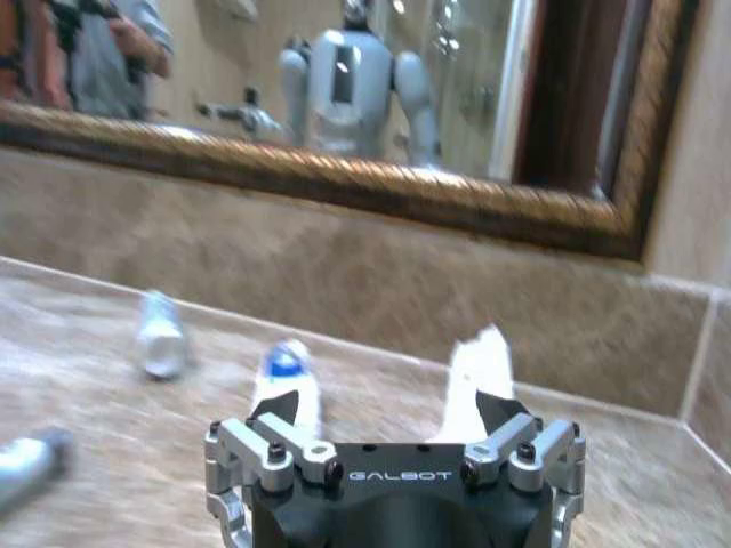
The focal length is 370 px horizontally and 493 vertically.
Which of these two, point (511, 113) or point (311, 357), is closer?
point (311, 357)

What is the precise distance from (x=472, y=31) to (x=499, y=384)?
2.108 meters

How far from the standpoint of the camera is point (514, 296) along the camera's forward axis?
1.441 feet

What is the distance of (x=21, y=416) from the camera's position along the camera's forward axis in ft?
0.934

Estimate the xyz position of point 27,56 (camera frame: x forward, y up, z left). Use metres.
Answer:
(1.358, 0.632, 1.258)

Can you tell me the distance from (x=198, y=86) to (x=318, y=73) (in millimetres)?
1526

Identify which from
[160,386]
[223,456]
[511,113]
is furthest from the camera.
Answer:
[511,113]

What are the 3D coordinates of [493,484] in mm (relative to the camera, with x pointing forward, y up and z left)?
(120, -49, -40)

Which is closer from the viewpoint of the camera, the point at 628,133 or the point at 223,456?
the point at 223,456

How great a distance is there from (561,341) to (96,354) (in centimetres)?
50.9

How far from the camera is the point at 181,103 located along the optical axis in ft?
7.433

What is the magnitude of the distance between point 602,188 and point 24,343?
62.2cm

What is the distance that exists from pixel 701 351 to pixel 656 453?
11.7 centimetres

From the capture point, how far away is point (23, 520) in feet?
0.700

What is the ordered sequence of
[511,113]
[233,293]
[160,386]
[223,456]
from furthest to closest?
[511,113]
[233,293]
[160,386]
[223,456]

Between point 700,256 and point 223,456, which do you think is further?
point 700,256

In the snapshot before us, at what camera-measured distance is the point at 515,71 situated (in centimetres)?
186.7

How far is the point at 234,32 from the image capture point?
8.481ft

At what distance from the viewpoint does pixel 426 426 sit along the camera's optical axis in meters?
0.354

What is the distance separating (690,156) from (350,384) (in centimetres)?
41.6

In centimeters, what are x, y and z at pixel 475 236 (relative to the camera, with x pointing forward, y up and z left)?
(44.0, 4.2, -12.6)

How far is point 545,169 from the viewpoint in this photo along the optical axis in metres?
1.389

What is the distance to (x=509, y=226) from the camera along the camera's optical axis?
0.426 m
